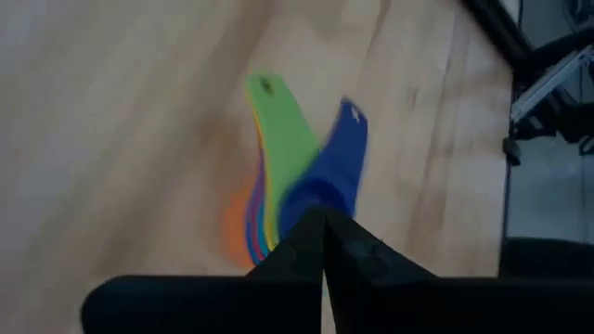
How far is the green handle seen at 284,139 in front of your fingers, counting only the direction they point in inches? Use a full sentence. The fingertips would draw even with the green handle seen at 284,139 after a forward move of 3.2 inches.
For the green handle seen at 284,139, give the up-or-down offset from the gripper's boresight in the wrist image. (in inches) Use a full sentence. In the gripper's frame, the green handle seen at 284,139 sits relative to its pointing line, up or down, at 0.4 inches up.
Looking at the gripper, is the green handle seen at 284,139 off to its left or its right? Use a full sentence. Relative to the gripper, the green handle seen at 284,139 is on the left.
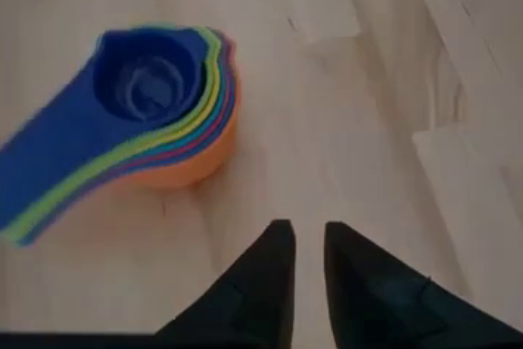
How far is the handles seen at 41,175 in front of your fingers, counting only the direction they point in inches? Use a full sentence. The fingertips would draw even with the handles seen at 41,175 after a forward move of 4.1 inches.
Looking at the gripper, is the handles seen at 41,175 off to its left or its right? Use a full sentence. Relative to the gripper, the handles seen at 41,175 are on the left.
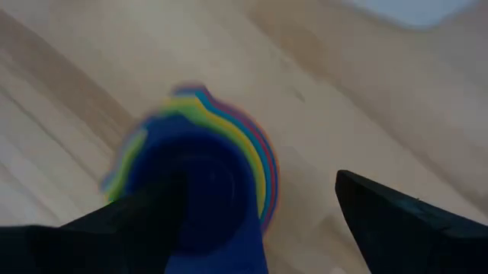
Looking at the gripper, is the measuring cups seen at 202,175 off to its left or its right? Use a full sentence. Relative to the gripper, the measuring cups seen at 202,175 are on the left.
